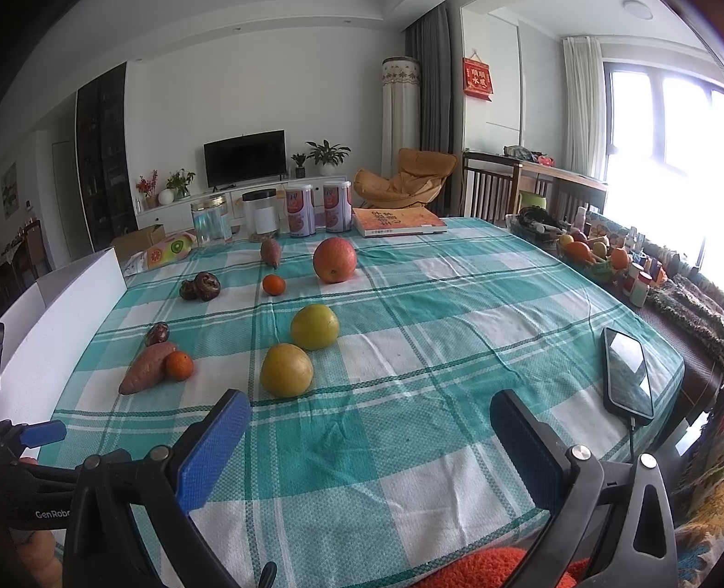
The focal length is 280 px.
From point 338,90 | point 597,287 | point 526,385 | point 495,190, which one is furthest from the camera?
point 338,90

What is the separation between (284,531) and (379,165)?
3.196 meters

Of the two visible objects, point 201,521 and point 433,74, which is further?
point 433,74

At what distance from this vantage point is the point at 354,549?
125 millimetres

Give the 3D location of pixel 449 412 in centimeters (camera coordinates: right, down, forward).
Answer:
(7.7, 10.3, 22.4)

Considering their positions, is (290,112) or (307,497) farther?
(290,112)

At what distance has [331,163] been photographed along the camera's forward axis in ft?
8.893

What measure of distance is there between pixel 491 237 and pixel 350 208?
1.158 feet

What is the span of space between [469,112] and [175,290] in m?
2.634

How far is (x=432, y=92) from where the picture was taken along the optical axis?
2165 millimetres

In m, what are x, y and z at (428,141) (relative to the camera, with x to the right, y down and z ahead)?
(0.638, -1.511, 2.456)

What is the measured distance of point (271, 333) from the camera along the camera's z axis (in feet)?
1.078

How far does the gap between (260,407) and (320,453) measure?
0.244 feet

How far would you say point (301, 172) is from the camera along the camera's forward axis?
8.905 feet

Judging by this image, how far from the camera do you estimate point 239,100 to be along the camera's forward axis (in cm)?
222.9

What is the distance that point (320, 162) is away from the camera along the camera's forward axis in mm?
2677

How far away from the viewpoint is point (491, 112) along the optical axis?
2091 mm
